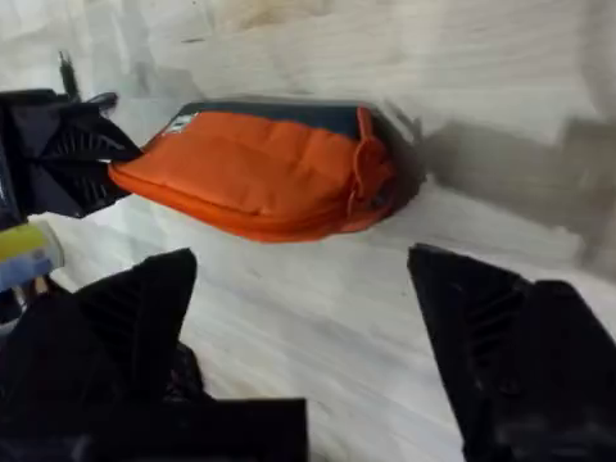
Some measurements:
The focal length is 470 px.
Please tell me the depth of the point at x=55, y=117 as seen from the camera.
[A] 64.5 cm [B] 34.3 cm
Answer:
[B]
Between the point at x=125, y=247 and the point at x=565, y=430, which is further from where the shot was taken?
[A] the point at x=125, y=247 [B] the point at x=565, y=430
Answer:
[A]
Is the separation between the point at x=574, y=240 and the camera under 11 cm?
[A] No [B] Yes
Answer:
[A]
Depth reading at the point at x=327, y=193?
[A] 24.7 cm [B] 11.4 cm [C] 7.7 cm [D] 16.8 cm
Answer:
[A]
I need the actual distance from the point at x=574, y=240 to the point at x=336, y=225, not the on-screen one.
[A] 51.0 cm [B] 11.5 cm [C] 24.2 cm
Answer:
[B]
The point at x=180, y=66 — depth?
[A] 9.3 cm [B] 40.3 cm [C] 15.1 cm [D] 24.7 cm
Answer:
[B]
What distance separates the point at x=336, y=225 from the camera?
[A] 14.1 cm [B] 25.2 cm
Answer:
[B]
